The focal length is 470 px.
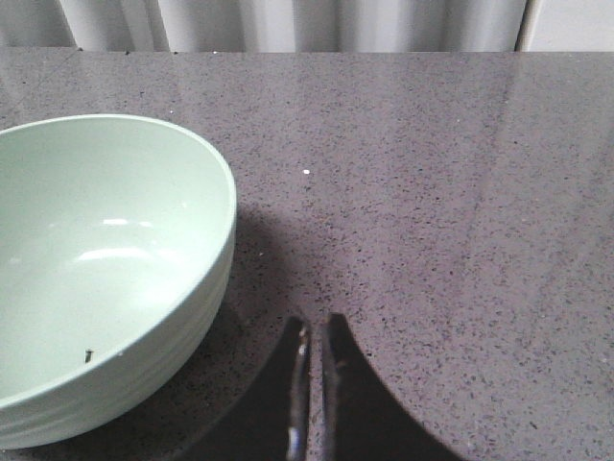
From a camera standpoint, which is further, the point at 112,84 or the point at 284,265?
the point at 112,84

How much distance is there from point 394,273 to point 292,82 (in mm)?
300

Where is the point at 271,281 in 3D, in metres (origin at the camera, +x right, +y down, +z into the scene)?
(-0.027, 0.041, 0.316)

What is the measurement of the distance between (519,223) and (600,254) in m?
0.054

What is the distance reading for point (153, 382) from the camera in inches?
8.08

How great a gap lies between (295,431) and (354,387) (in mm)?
15

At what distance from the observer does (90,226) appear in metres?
0.320

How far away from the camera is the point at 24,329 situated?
281 mm

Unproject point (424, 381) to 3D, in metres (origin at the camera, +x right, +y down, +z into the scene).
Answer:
(0.062, 0.088, 0.259)

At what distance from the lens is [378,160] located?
0.414 meters

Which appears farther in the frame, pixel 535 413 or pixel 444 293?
pixel 444 293

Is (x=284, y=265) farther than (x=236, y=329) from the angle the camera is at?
Yes

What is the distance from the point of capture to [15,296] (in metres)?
0.291

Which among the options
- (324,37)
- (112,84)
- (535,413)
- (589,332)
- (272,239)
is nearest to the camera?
(535,413)

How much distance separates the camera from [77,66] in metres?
0.584

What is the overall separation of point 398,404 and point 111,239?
29.0 centimetres

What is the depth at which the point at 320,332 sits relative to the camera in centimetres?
10.0

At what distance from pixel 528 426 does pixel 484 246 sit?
0.417ft

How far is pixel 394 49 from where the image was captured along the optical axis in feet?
1.932

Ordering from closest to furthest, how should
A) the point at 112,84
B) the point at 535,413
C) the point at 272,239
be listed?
the point at 535,413, the point at 272,239, the point at 112,84

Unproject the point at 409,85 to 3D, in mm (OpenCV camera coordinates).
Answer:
(107, -146, 514)

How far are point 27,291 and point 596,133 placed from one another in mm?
471

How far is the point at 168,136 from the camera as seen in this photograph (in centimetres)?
28.6
